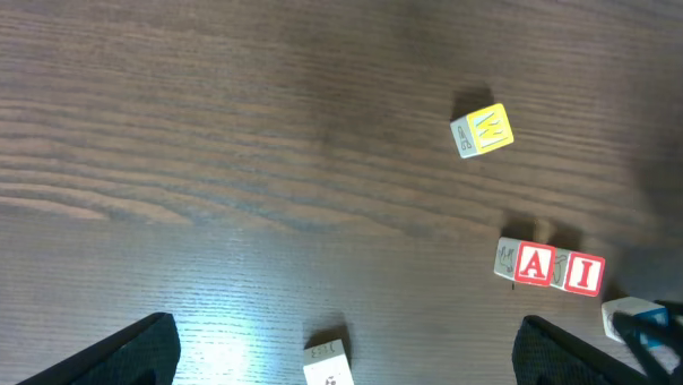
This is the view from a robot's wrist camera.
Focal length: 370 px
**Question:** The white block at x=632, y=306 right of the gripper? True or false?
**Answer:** true

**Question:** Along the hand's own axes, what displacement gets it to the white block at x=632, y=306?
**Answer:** right: 23.4 cm, down: 13.1 cm, forward: 15.8 cm

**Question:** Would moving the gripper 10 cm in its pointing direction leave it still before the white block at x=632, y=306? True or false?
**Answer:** true

